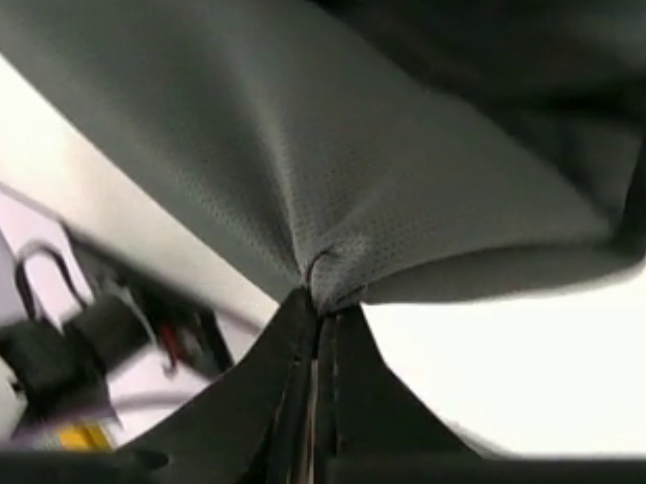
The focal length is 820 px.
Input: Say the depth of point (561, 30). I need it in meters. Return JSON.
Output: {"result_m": 0.243}
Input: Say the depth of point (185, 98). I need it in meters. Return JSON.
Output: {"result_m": 0.166}
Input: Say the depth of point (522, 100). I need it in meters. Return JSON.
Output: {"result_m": 0.266}
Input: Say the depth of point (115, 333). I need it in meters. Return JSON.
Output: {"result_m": 0.659}
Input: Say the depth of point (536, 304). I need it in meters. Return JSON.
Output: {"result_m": 0.338}
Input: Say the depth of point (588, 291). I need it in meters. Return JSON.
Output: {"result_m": 0.311}
